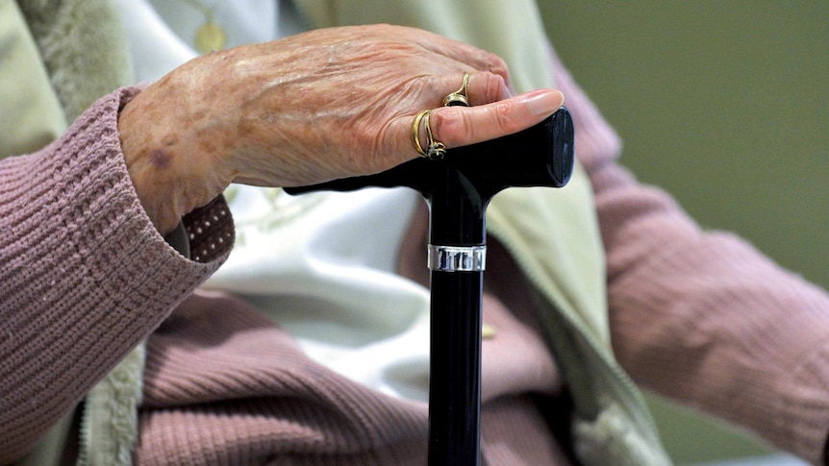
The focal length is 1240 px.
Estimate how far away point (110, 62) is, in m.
0.638
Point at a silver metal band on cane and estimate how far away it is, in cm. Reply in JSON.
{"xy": [457, 258], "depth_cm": 48.5}
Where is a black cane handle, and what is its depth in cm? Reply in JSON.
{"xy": [484, 161], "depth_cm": 48.0}
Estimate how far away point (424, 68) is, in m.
0.504
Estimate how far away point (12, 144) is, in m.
0.608
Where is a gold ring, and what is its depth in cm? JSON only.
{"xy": [430, 140], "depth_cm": 47.4}
